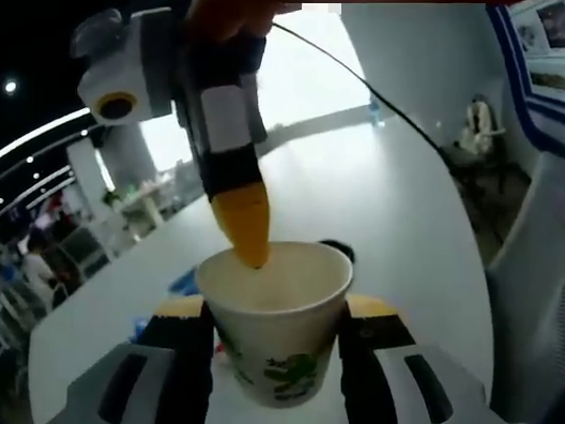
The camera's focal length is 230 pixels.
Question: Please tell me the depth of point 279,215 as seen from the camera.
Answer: about 661 mm

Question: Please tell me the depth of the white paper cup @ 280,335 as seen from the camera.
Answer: about 75 mm

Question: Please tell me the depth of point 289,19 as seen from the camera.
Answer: about 1709 mm

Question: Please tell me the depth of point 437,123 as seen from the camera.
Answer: about 1612 mm

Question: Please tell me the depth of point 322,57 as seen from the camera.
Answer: about 1829 mm

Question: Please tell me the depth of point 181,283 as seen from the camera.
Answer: about 451 mm

